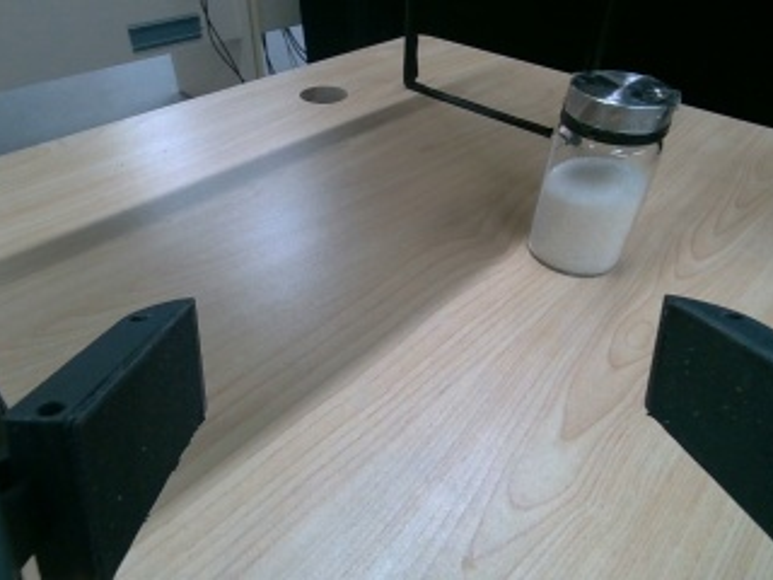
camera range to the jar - 29.3 cm
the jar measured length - 12.0 cm
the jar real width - 5.8 cm
